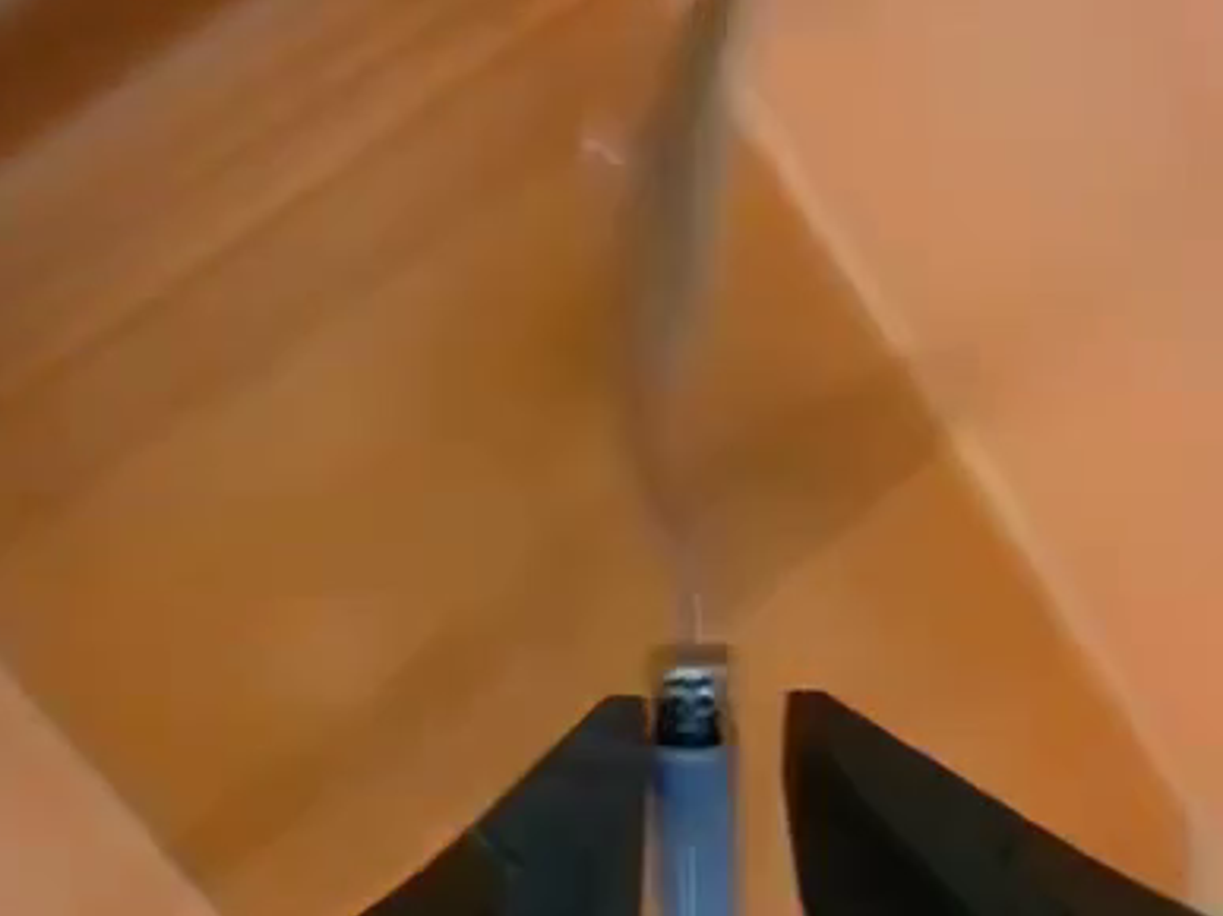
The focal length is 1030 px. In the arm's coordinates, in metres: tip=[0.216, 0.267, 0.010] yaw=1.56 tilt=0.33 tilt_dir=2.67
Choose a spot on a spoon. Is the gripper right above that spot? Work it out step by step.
Spoon: pixel (662, 399)
Going straight down, the gripper lands at: (698, 717)
Offset right in the picture ≈ -0.004 m
Offset up in the picture ≈ 0.038 m
Picture right, in the arm's axes = (cos(yaw), sin(yaw)) = (cos(1.56), sin(1.56)) = (0.011, 1.000)
Picture up, in the arm's axes = (-sin(yaw), cos(yaw)) = (-1.000, 0.011)
Move = offset right · picture right + offset up · picture up = -0.004 · (0.011, 1.000) + 0.038 · (-1.000, 0.011) = (-0.038, -0.004) m
New position = tip + move = (0.216, 0.267) + (-0.038, -0.004) = (0.178, 0.263) m
Distance to move = √((-0.038)² + (-0.004)²) = 0.038 m
Lined up (within 0.02 m)? 0.038 ≥ 0.02, so no
